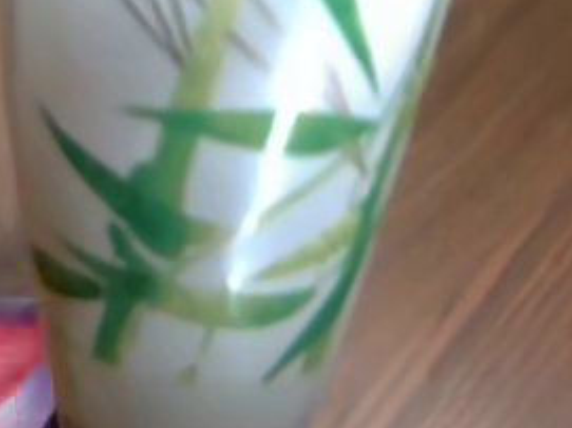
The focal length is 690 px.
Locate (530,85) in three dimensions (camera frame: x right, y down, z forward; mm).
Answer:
(130, -71, 402)

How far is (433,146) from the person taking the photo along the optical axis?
386 millimetres

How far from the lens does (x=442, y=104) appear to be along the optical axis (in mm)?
388

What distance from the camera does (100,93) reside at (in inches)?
2.55

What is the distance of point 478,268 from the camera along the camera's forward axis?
1.281 feet

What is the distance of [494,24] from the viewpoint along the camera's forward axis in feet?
1.31

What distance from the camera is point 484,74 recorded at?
39.5 cm

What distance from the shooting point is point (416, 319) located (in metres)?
0.38

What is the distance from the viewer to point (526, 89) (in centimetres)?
40.1

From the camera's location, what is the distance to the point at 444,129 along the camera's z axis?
388 millimetres
